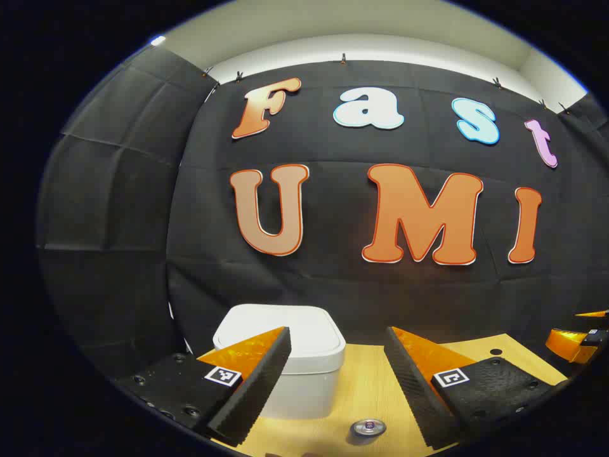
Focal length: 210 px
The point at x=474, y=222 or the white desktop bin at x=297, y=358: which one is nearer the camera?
white desktop bin at x=297, y=358
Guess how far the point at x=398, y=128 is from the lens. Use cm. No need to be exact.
53
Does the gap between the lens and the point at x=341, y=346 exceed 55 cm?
no
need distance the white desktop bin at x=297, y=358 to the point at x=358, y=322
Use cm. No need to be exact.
45
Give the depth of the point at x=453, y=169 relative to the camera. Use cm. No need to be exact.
48
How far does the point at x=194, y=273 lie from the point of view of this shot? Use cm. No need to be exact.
75
